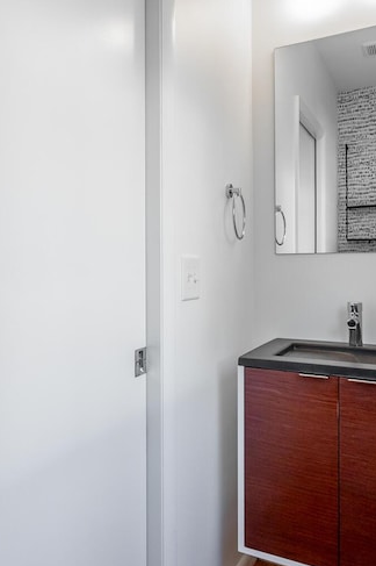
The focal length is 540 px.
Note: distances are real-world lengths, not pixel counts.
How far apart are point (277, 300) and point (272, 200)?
0.41 metres

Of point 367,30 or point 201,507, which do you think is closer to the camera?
point 201,507

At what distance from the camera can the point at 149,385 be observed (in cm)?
145

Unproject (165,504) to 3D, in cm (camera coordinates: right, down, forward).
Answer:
(-7, 59, 146)

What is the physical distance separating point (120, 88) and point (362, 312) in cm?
129

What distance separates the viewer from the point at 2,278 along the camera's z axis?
92cm

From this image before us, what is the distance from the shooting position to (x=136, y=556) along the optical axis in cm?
141

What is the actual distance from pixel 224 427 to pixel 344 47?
58.5 inches

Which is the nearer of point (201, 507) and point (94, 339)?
point (94, 339)

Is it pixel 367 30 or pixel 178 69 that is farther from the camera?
pixel 367 30

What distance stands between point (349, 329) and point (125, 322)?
106 centimetres

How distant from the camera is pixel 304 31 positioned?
2165 mm

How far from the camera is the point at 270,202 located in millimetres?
2258

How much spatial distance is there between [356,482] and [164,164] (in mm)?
1106

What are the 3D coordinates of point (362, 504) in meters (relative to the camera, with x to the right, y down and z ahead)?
(0.51, 0.66, 1.69)

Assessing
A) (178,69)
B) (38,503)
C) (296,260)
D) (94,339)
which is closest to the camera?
(38,503)

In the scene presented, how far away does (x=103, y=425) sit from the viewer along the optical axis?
1.25 meters

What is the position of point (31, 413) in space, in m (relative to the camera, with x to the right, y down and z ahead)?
(-0.30, 0.25, 1.00)

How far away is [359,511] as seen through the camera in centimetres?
169

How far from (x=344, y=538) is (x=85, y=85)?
1498mm

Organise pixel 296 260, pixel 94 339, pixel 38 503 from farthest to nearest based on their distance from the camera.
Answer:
pixel 296 260, pixel 94 339, pixel 38 503

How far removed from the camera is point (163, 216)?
1.42 metres

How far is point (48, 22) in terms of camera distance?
1.03 meters
